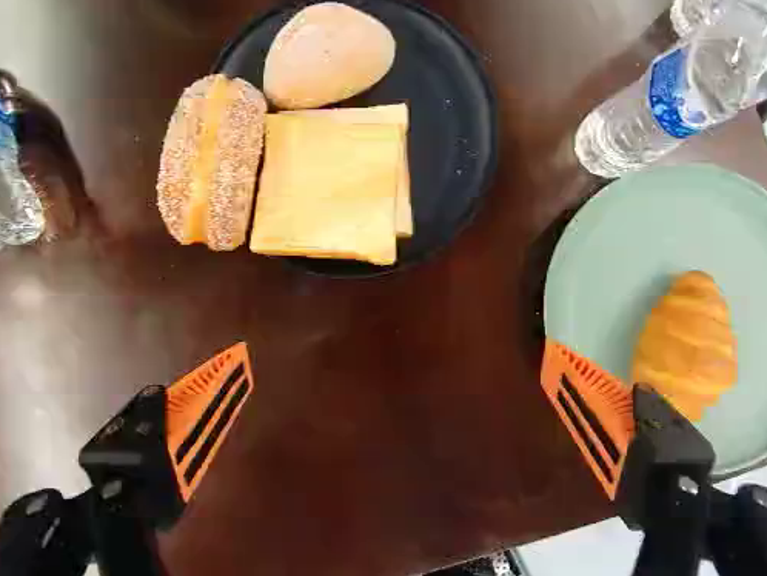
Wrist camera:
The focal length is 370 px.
So how far away from us is the black plate at (456, 171) in this picture?
[1] 0.659 m [2] 2.787 m [3] 1.356 m [4] 0.321 m
4
Which is closer to the camera if you compare the pale green plate at (589, 277) and the sugared roll?
[1] the sugared roll [2] the pale green plate
1
Figure out the length of the round bun.
[1] 0.076 m [2] 0.152 m [3] 0.107 m [4] 0.214 m
3
What's the range from the camera to the round bun?
[1] 0.607 m [2] 0.279 m
2
